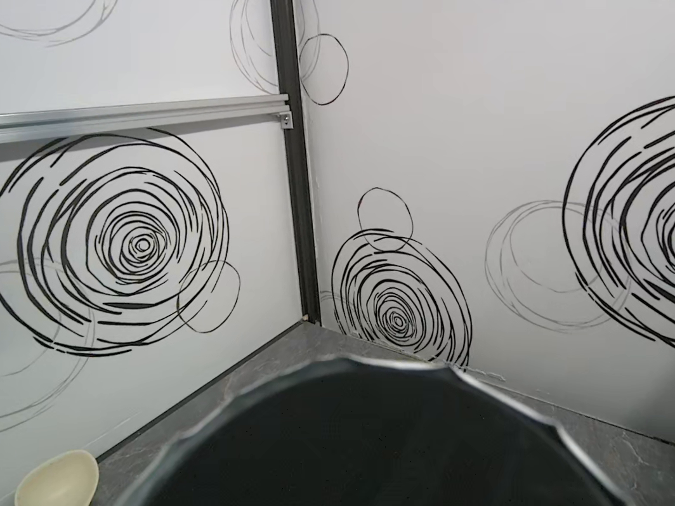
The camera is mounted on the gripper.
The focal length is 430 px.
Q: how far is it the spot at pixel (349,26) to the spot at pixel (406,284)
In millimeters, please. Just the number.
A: 437
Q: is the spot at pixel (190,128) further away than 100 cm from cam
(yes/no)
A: no
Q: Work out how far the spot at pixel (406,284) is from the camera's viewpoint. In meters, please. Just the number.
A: 0.786
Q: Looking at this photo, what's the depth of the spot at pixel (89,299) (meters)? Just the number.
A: 0.625
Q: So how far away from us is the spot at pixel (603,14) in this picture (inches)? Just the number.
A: 18.4
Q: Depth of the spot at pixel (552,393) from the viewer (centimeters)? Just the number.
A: 66.5
